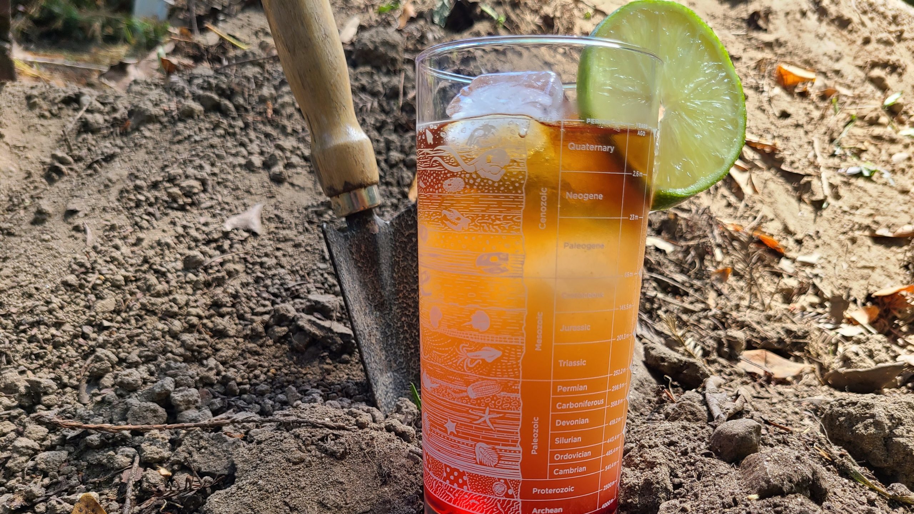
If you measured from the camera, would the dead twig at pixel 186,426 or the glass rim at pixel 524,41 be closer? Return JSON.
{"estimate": "glass rim"}
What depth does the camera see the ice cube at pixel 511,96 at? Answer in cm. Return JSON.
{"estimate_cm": 24.5}
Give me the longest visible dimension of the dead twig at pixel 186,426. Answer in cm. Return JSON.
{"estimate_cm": 13.1}
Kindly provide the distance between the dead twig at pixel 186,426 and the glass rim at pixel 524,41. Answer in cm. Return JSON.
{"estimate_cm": 21.1}
